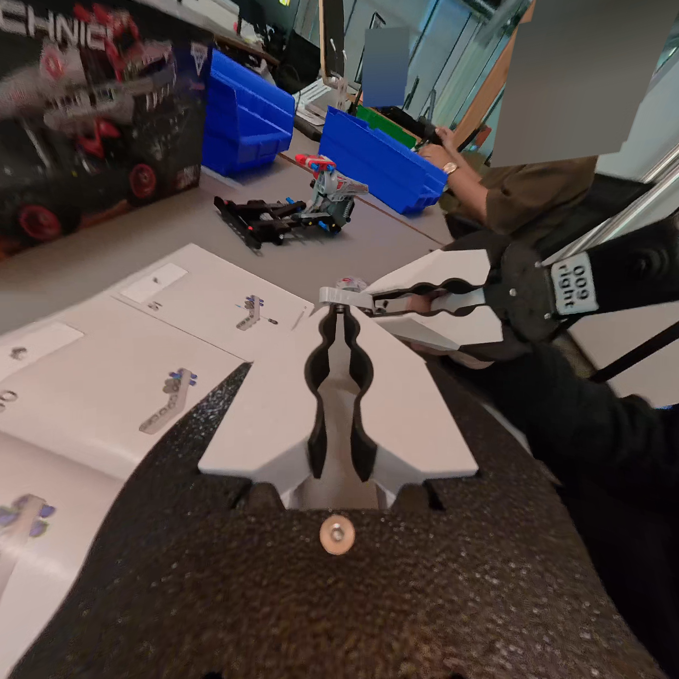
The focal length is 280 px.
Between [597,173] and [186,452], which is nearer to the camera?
[186,452]

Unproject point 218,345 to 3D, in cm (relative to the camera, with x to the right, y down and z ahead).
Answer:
(-8.5, 0.4, 20.0)

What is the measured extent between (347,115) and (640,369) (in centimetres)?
296.8

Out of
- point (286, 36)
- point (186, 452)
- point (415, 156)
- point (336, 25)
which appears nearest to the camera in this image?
point (186, 452)

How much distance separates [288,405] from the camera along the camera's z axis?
0.080m

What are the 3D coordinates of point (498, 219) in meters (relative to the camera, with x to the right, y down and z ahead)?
(0.521, -0.394, 0.933)

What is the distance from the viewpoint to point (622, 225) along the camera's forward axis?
2.873 metres

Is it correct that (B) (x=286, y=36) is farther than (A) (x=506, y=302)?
Yes

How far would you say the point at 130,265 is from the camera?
218mm

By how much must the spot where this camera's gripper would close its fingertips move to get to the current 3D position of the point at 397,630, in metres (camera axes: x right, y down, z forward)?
(0.008, 0.055, -0.113)

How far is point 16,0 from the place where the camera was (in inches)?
5.24

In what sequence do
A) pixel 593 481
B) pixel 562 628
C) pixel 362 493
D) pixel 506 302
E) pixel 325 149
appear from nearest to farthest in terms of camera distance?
pixel 562 628 → pixel 362 493 → pixel 506 302 → pixel 593 481 → pixel 325 149

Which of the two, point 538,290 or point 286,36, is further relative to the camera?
point 286,36

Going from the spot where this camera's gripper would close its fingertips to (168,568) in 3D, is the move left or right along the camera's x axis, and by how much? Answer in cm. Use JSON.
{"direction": "left", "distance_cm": 2.8}

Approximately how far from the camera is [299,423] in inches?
2.96

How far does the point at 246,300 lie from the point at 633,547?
0.349 metres

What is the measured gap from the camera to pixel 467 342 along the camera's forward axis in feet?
0.589

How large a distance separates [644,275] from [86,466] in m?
0.297

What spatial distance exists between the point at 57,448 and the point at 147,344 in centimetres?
7.0

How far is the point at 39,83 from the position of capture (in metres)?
0.155

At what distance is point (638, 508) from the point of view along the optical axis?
0.246 m

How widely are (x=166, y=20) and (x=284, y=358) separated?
286mm

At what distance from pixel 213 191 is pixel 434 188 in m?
0.621

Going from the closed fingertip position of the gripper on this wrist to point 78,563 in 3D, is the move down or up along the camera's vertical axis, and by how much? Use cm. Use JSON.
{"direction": "down", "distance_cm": 8.6}

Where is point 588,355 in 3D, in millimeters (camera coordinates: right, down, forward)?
(2427, 160, 2775)

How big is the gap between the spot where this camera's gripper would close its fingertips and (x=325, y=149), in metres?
0.697

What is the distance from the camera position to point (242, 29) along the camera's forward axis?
15.372 ft
